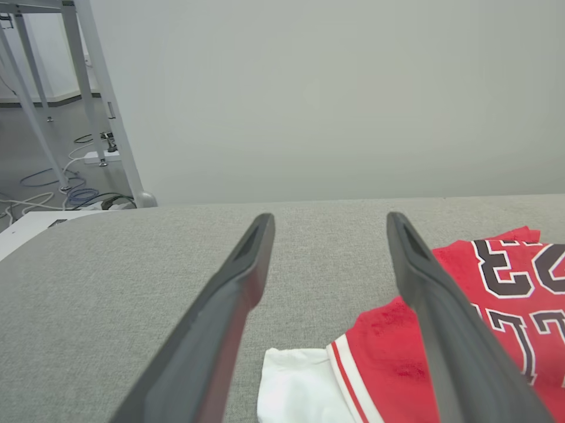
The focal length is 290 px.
> Judge whether the shirt at <561, 328> lies more than 10 centimetres away from the camera.
yes
> From the camera's point of view, is the surface at <67, 75> or the surface at <213, 89> farther away?
the surface at <67, 75>
> the surface at <141, 161> vs the surface at <288, 57>, which is further away
the surface at <141, 161>
> Could you estimate how far the surface at <105, 150> is from the camera? No need to be exact.
roughly 154 centimetres
> Give me the range from the camera to the surface at <128, 139>. No need to be exact.
roughly 66 centimetres
> Estimate depth: the surface at <275, 295>. No need to be exact.
roughly 28 centimetres
> Between the surface at <67, 75> and the shirt at <561, 328>, how far is it? No need to be exact.
roughly 338 centimetres
